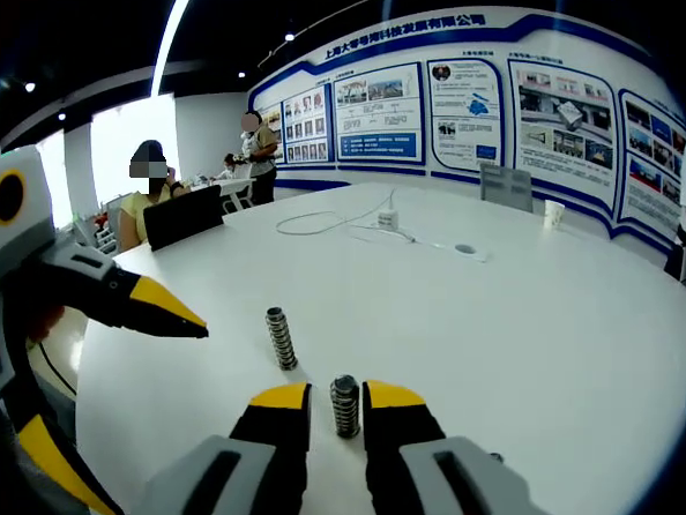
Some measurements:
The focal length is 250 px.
Report the point-to-point distance between pixel <455, 178> and the spring at pixel <344, 407>. [inches] Answer: 88.5
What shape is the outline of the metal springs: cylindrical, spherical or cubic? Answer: Cylindrical
If you measured from the camera, how much farther would pixel <501, 321> be than the spring at pixel <344, 407> in inches? Answer: 4.3
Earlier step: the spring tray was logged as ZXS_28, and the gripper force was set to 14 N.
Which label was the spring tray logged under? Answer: ZXS_28
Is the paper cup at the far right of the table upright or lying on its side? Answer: Upright
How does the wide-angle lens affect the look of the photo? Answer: It bends straight lines into curves and darkens the corners.
farther from camera: pixel <342, 162> than pixel <455, 178>? Reply YES or NO. Answer: YES
